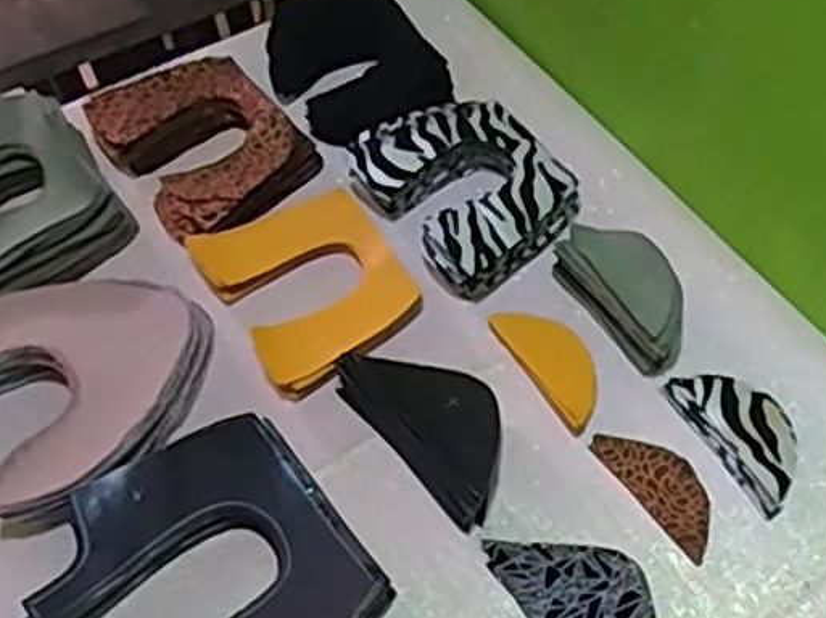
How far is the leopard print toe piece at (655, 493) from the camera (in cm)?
65.6
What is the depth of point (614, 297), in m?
0.690
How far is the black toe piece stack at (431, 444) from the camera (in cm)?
66.3
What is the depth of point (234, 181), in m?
0.779
